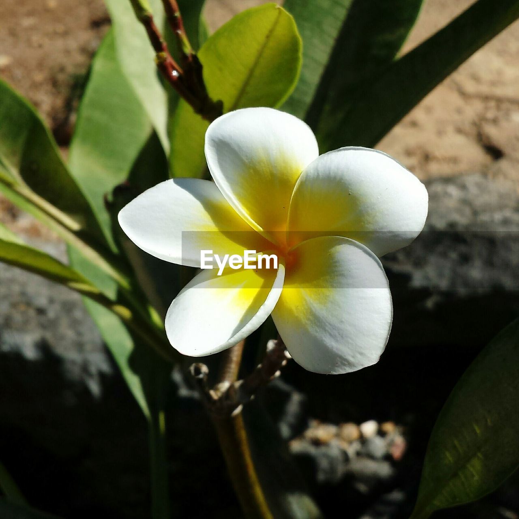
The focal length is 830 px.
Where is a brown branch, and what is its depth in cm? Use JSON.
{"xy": [180, 76], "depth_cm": 21.7}
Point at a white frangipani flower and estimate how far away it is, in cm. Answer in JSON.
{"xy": [291, 226], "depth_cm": 19.2}
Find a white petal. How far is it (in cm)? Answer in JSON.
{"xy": [187, 222], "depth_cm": 18.9}
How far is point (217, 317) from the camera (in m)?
0.18
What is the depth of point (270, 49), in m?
0.23
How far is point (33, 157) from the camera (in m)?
0.27
